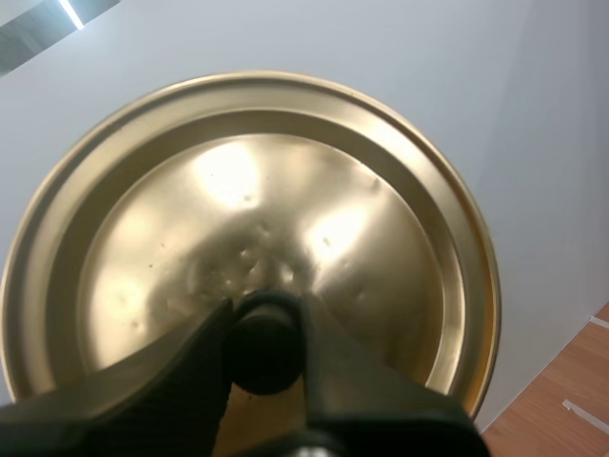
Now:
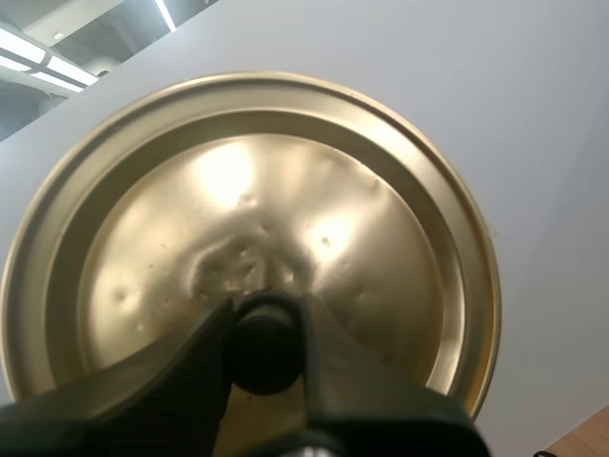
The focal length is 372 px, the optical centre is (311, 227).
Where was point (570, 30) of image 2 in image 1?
[473, 43]
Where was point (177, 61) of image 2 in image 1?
[81, 82]
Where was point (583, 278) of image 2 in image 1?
[509, 270]
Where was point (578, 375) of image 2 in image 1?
[513, 361]
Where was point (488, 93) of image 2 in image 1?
[406, 102]
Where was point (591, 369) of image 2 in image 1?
[524, 354]
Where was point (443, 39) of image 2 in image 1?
[359, 52]
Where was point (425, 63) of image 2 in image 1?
[344, 75]
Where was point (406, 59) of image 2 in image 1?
[325, 72]
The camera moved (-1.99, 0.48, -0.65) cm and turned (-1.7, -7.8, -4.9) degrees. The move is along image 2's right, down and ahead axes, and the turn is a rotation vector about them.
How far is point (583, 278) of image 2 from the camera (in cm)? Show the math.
Match in image 1: (509, 270)
Lens distortion: small
Without the rotation = (509, 270) rotated by (1.7, 7.8, 4.9) degrees = (574, 283)
Shift in x = 574 - 583 = -9 px, too small to triangulate
Estimated depth ≈ 53.5 cm
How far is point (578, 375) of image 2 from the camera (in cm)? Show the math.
Match in image 1: (513, 361)
Lens distortion: small
Without the rotation = (513, 361) rotated by (1.7, 7.8, 4.9) degrees = (568, 380)
Shift in x = 568 - 578 = -10 px
Pixels from centre = 568 - 311 = 257 px
Depth = (focal length × move right - pixels from centre × move ahead) / shift = (372 × (-1.99) - 257 × (-0.65)) / (-10) = (-740.28 - (-167.05)) / (-10) = -573.23 / (-10) = 57.3 cm
